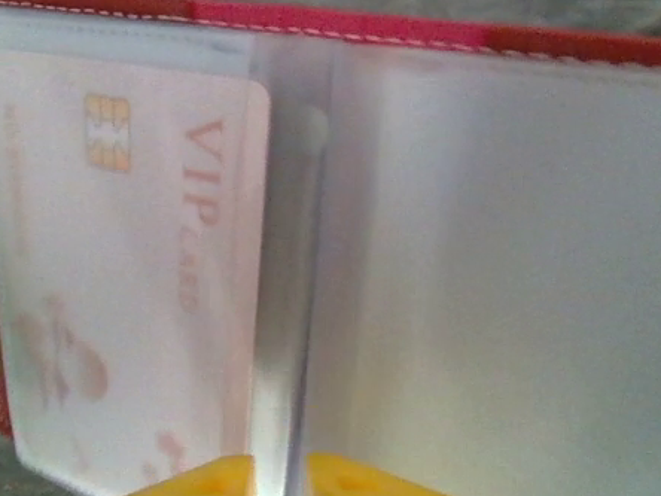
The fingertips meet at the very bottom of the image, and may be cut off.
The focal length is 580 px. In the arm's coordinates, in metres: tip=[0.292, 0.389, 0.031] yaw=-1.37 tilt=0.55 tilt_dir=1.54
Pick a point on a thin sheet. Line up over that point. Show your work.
Thin sheet: at (286, 356)
Going straight down, the gripper lands at: (300, 455)
Offset right in the picture ≈ -0.003 m
Offset up in the picture ≈ 0.018 m
Picture right, in the arm's axes = (cos(yaw), sin(yaw)) = (cos(-1.37), sin(-1.37)) = (0.199, -0.980)
Picture up, in the arm's axes = (-sin(yaw), cos(yaw)) = (0.980, 0.199)
Move = offset right * picture right + offset up * picture up = -0.003 * (0.199, -0.980) + 0.018 * (0.980, 0.199) = (0.017, 0.007) m
Goal = tip + move = (0.292, 0.389) + (0.017, 0.007) = (0.309, 0.396) m
Distance to move = sqrt(0.017^2 + 0.007^2) = 0.018 m
Already lined up (within 0.02 m)? 0.018 < 0.02, so yes
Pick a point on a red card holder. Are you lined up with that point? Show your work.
Red card holder: at (64, 9)
Going straight down, the gripper lands at: (300, 455)
Offset right in the picture ≈ -0.050 m
Offset up in the picture ≈ 0.072 m
Picture right, in the arm's axes = (cos(yaw), sin(yaw)) = (cos(-1.37), sin(-1.37)) = (0.199, -0.980)
Picture up, in the arm's axes = (-sin(yaw), cos(yaw)) = (0.980, 0.199)
Move = offset right * picture right + offset up * picture up = -0.050 * (0.199, -0.980) + 0.072 * (0.980, 0.199) = (0.061, 0.063) m
Goal = tip + move = (0.292, 0.389) + (0.061, 0.063) = (0.353, 0.452) m
Distance to move = sqrt(0.061^2 + 0.063^2) = 0.088 m
Lined up (within 0.02 m)? 0.088 >= 0.02, so no
